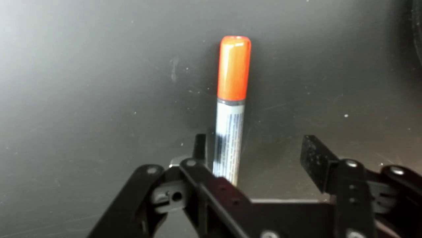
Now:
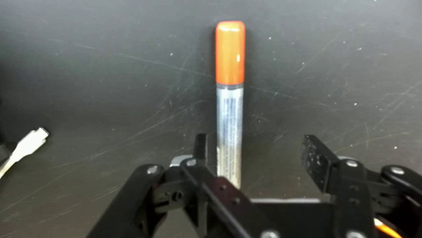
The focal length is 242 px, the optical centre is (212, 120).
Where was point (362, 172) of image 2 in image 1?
on the gripper
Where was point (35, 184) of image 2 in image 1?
out of view
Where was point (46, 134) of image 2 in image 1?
out of view
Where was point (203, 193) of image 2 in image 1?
on the gripper
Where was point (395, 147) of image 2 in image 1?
out of view
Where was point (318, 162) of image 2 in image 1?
on the gripper
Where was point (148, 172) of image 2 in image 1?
on the gripper
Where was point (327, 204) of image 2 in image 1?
on the gripper
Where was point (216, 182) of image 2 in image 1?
on the gripper
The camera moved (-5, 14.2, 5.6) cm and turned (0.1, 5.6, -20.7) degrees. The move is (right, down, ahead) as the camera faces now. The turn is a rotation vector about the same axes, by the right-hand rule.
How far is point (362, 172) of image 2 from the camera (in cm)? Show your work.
Match in image 1: it moves with the camera, so can't triangulate
Depth ≈ 11.3 cm
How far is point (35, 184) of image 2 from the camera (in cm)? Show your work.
Match in image 1: out of view, so can't triangulate
Depth ≈ 20.2 cm
